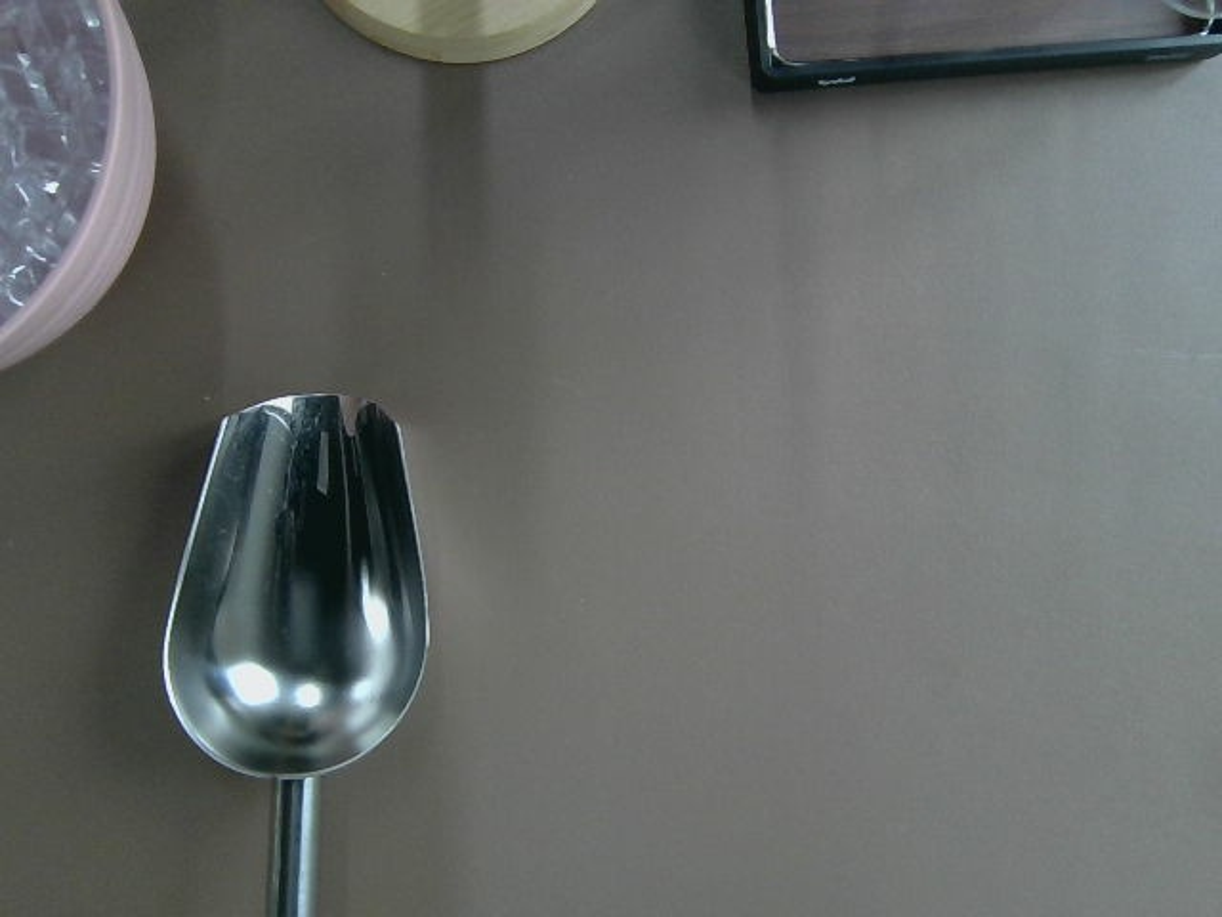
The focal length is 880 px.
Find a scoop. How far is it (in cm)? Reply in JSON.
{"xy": [298, 619], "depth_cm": 34.6}
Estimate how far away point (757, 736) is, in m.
0.380
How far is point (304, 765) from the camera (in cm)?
32.7
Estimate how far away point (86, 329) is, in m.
0.364
